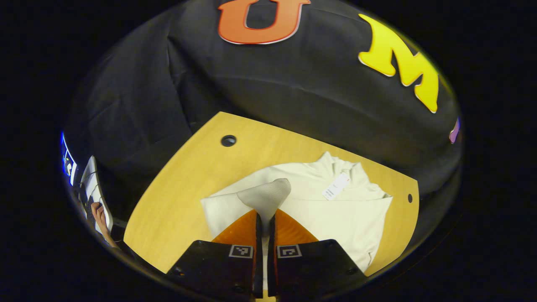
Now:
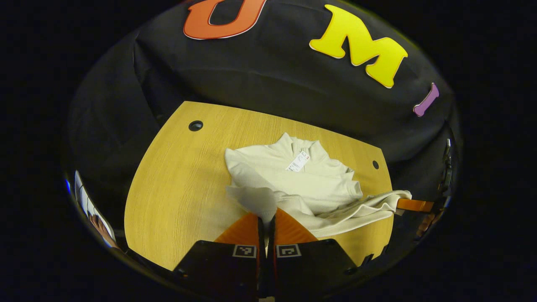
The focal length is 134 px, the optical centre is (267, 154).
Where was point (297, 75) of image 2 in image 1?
[343, 94]
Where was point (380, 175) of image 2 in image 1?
[411, 208]
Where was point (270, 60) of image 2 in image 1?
[314, 74]
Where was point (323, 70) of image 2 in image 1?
[371, 89]
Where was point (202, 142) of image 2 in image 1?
[234, 158]
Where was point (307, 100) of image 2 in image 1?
[353, 123]
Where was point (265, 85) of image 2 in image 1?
[308, 103]
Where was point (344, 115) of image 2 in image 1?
[388, 143]
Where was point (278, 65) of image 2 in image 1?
[323, 81]
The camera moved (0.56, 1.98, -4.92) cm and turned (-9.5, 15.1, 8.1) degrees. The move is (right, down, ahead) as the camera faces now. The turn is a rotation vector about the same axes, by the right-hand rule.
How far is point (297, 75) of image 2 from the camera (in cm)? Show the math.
Match in image 1: (343, 94)
Lens distortion: too large to triangulate
Depth ≈ 33.8 cm
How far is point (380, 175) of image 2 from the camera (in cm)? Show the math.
Match in image 1: (411, 208)
Lens distortion: too large to triangulate
Depth ≈ 48.7 cm
